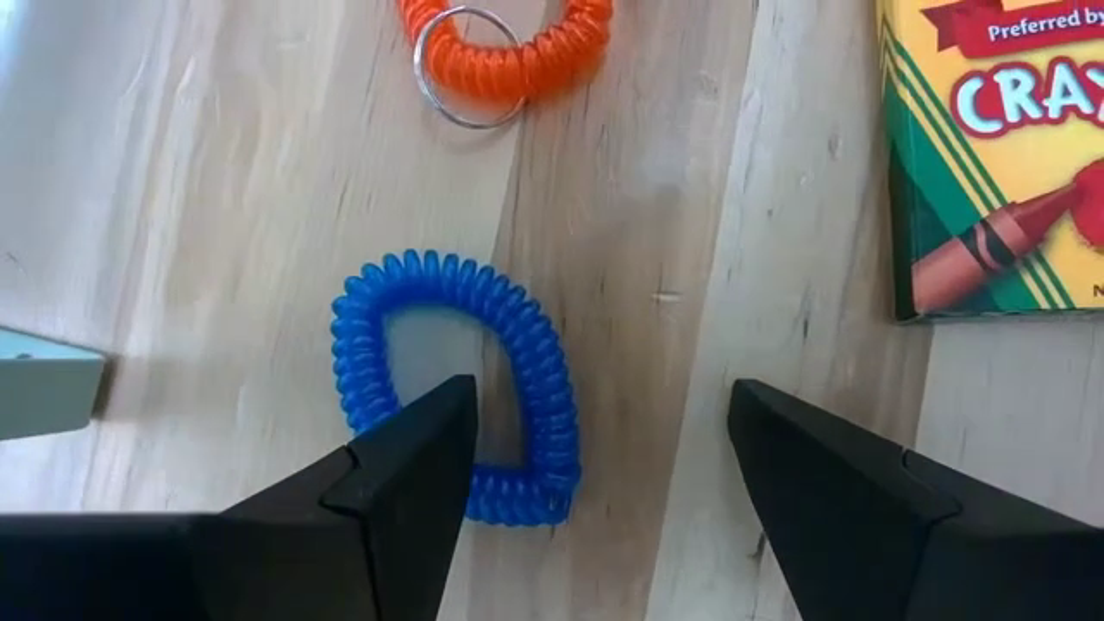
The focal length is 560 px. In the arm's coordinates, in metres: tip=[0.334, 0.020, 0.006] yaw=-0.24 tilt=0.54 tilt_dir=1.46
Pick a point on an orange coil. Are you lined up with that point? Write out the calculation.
Orange coil: pixel (511, 75)
Where the gripper would land: (607, 412)
Error right in the image ≈ -0.018 m
Error up in the image ≈ 0.066 m
Image right, in the arm's axes = (cos(yaw), sin(yaw)) = (cos(-0.24), sin(-0.24)) = (0.971, -0.238)
Image up, in the arm's axes = (-sin(yaw), cos(yaw)) = (0.238, 0.971)
Move = error right * image right + error up * image up = -0.018 * (0.971, -0.238) + 0.066 * (0.238, 0.971) = (-0.002, 0.068) m
Goal = tip + move = (0.334, 0.020) + (-0.002, 0.068) = (0.332, 0.088) m
Length of the move = sqrt((-0.002)^2 + 0.068^2) = 0.068 m
Lined up (within 0.02 m)? 0.068 >= 0.02, so no
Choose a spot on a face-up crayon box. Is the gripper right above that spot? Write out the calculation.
Face-up crayon box: pixel (991, 61)
Where the gripper would land: (607, 412)
Error right in the image ≈ 0.069 m
Error up in the image ≈ 0.061 m
Image right, in the arm's axes = (cos(yaw), sin(yaw)) = (cos(-0.24), sin(-0.24)) = (0.971, -0.238)
Image up, in the arm's axes = (-sin(yaw), cos(yaw)) = (0.238, 0.971)
Move = error right * image right + error up * image up = 0.069 * (0.971, -0.238) + 0.061 * (0.238, 0.971) = (0.082, 0.043) m
Goal = tip + move = (0.334, 0.020) + (0.082, 0.043) = (0.416, 0.063) m
Length of the move = sqrt(0.082^2 + 0.043^2) = 0.093 m
Lined up (within 0.02 m)? 0.093 >= 0.02, so no
